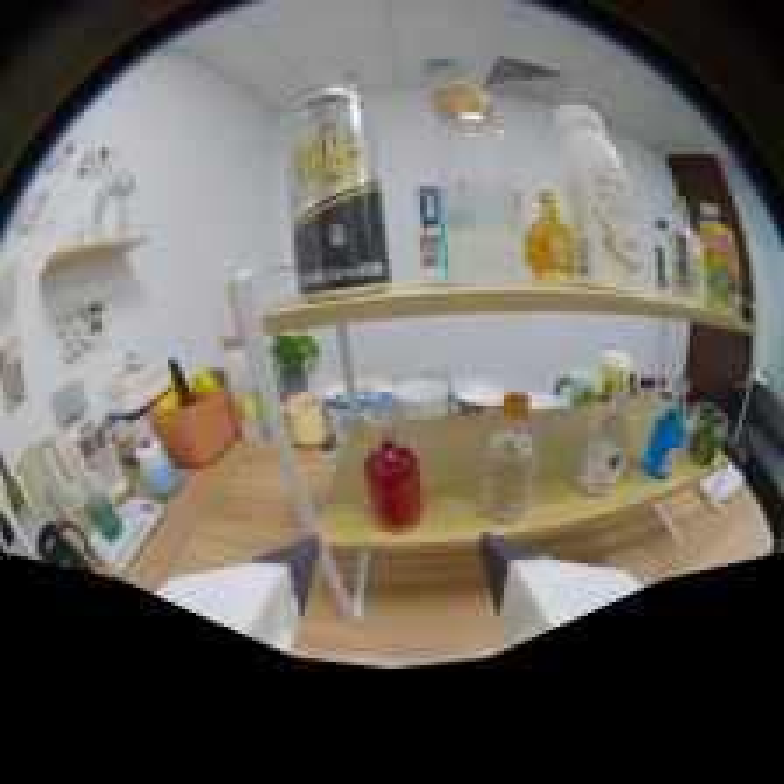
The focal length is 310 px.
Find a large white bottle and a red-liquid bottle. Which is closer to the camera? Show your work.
Large white bottle: at (607, 250), depth ~ 13.5 cm
Red-liquid bottle: at (390, 467), depth ~ 19.6 cm
Comparison: 13.5 < 19.6
Closer: large white bottle
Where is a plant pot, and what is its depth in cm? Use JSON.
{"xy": [295, 379], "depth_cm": 137.2}
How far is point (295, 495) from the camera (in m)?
0.189
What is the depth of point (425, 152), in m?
1.495
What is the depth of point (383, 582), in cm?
32.7
